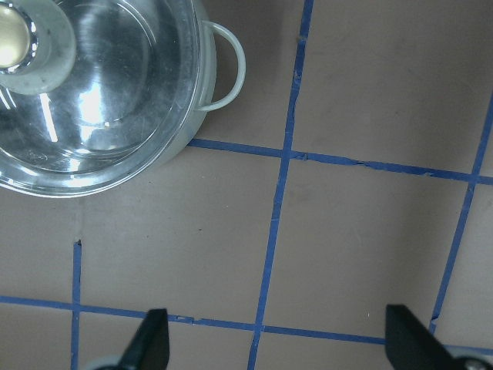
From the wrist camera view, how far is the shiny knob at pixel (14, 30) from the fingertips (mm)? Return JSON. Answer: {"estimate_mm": 228}
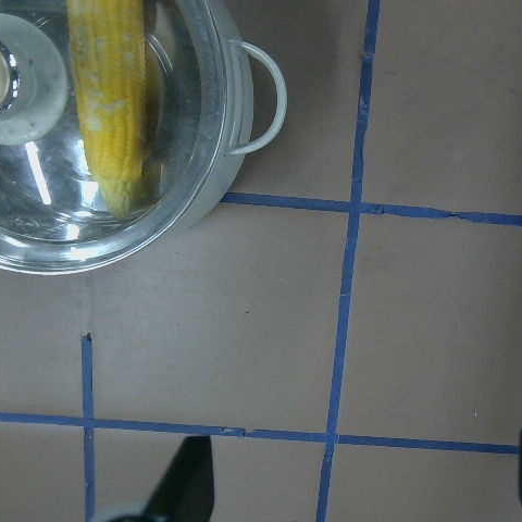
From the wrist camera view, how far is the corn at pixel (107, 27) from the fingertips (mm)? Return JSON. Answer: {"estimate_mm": 322}
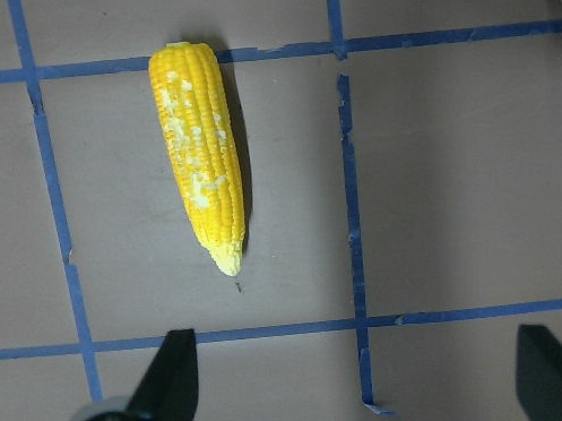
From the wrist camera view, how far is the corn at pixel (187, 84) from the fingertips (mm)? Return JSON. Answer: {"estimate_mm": 248}
